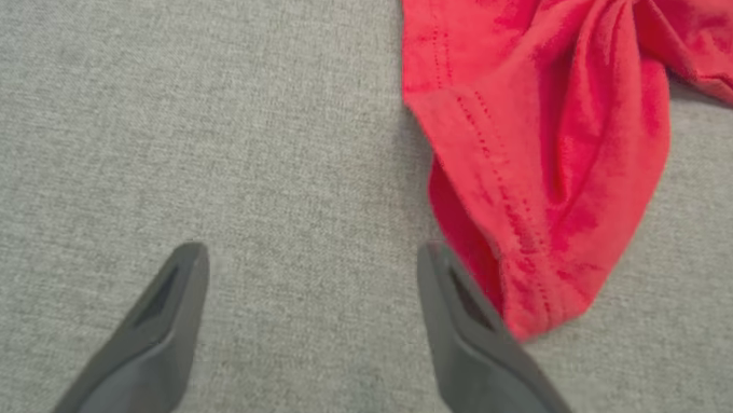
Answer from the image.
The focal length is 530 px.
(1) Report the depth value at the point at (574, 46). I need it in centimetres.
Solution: 18.4 centimetres
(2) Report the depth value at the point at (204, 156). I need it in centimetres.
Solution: 15.3 centimetres
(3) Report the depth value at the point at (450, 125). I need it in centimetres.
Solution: 14.7 centimetres
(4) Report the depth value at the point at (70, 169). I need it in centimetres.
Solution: 14.0 centimetres
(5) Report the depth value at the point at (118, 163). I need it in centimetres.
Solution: 14.5 centimetres
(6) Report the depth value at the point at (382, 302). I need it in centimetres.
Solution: 14.2 centimetres
